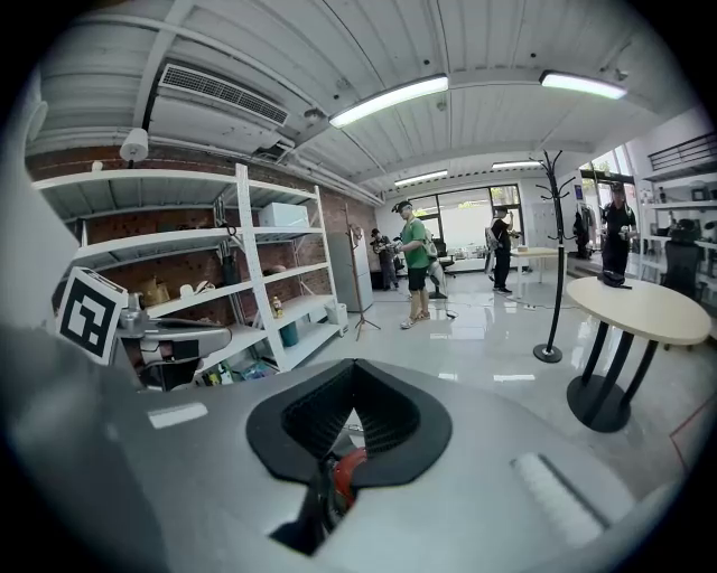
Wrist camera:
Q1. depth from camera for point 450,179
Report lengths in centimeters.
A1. Around 406.6 cm.

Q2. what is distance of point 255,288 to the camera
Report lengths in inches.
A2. Roughly 46.8 in.

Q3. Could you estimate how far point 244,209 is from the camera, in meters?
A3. 1.100 m from the camera.

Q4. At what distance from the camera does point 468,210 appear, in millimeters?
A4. Approximately 4216 mm.

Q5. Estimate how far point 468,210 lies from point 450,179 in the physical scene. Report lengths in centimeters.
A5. roughly 105.3 cm

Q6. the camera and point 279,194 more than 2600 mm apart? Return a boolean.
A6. false

